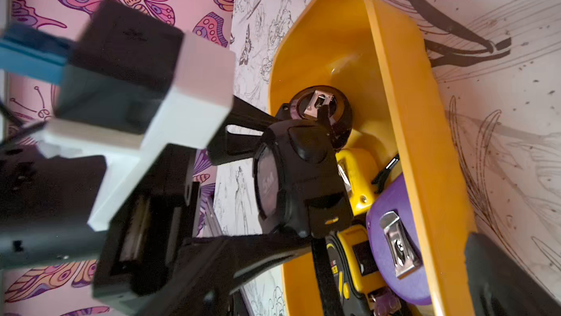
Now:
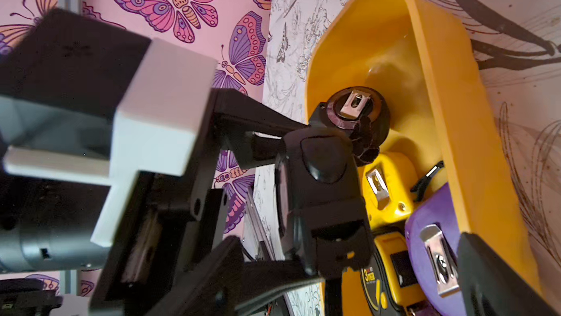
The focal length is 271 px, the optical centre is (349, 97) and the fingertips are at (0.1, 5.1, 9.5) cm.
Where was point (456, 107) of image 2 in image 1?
[409, 98]
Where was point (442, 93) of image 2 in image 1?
[397, 89]
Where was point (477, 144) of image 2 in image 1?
[428, 132]
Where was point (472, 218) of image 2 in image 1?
[424, 202]
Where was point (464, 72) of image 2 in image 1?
[418, 69]
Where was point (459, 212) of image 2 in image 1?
[413, 197]
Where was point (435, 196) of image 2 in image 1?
[392, 185]
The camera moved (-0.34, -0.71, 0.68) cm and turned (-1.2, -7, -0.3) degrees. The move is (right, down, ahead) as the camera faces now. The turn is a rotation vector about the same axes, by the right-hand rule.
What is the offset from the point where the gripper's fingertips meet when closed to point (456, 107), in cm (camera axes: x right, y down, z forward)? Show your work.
Match in image 1: (409, 98)
Lens distortion: small
With the camera's turn undone = (409, 98) rotated by (1.2, 7, 0.3) degrees = (445, 93)
Shift in y = 93 − 107 = -14 px
Pixels from centre = 93 − 97 = -4 px
Depth = (focal length × move down − pixels from centre × move ahead) / shift = (271 × (-0.71) − (-4) × 0.68) / (-14) = (-192.41 − (-2.72)) / (-14) = -189.69 / (-14) = 13.5 cm
Right of the camera = (x − centre x) × depth / focal length = (456 − 349) × 13.5 / 271 = 5.3 cm
Down from the camera = (y − centre y) × depth / focal length = (107 − 97) × 13.5 / 271 = 0.5 cm
Offset = (right, down, depth) − fingertips = (5.3, 0.5, 13.5) − (0.1, 5.1, 9.5) = (5.2, -4.6, 4.0) cm
Between the fingers? no
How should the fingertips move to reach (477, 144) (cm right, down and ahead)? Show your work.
Match in image 1: (428, 132)
Lens distortion: small
With the camera's turn undone = (428, 132) rotated by (1.2, 7, 0.3) degrees = (465, 128)
Shift in y = 128 − 144 = -16 px
Pixels from centre = 128 − 97 = 31 px
Depth = (focal length × move down − pixels from centre × move ahead) / shift = (271 × (-0.71) − 31 × 0.68) / (-16) = (-192.41 − 21.08) / (-16) = -213.49 / (-16) = 13.3 cm
Right of the camera = (x − centre x) × depth / focal length = (477 − 349) × 13.3 / 271 = 6.3 cm
Down from the camera = (y − centre y) × depth / focal length = (144 − 97) × 13.3 / 271 = 2.3 cm
Offset = (right, down, depth) − fingertips = (6.3, 2.3, 13.3) − (0.1, 5.1, 9.5) = (6.2, -2.8, 3.8) cm
Between the fingers? no
